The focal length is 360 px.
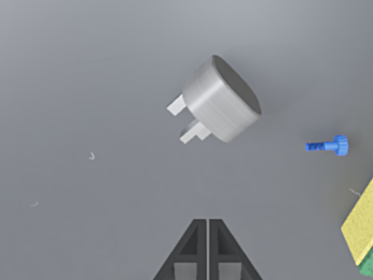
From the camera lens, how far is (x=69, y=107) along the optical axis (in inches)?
8.66

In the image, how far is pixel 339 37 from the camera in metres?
0.19

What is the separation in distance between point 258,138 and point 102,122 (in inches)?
3.81

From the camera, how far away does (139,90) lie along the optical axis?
21.1 centimetres

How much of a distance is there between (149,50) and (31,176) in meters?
0.12

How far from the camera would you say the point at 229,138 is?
0.18 metres

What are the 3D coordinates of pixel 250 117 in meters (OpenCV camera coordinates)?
(0.031, -0.011, 0.174)

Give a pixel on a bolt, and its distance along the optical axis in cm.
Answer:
(335, 145), 21.1 cm

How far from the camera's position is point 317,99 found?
20.6 cm

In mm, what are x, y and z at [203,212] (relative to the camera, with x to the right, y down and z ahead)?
(13, 50, 254)

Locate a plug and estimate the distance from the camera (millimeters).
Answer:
[216, 102], 170 millimeters

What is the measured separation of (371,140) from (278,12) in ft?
0.33

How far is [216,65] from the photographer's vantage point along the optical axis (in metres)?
0.18

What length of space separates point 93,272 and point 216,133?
0.18 metres

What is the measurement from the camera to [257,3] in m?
0.18

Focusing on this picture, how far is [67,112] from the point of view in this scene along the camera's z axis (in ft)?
0.73
